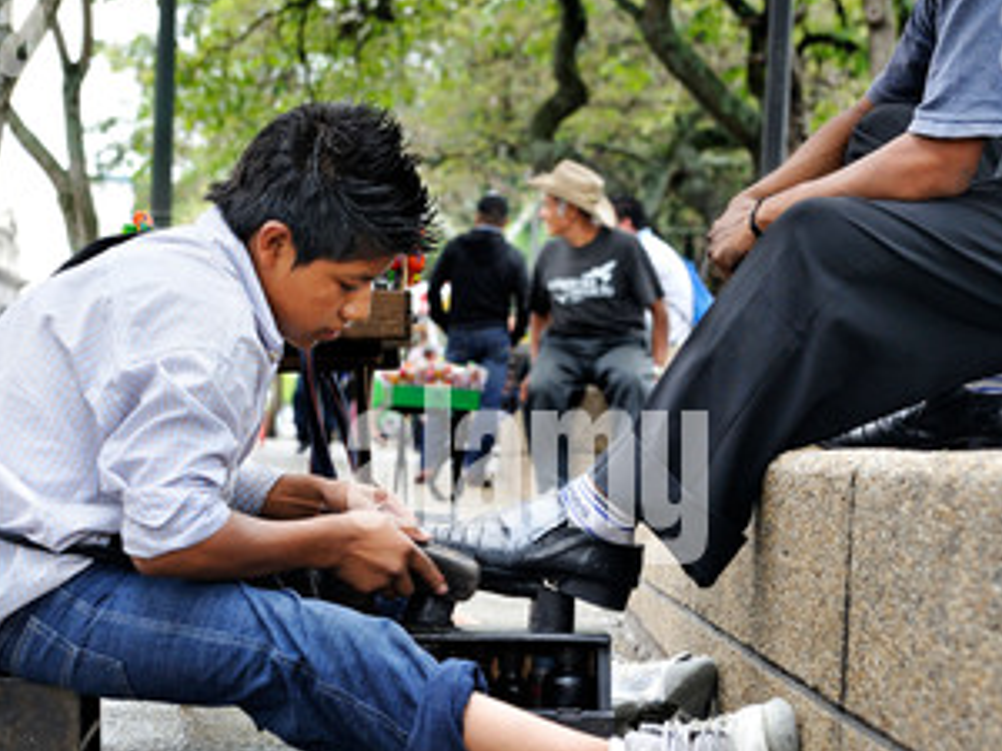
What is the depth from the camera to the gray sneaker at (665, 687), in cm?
317.6
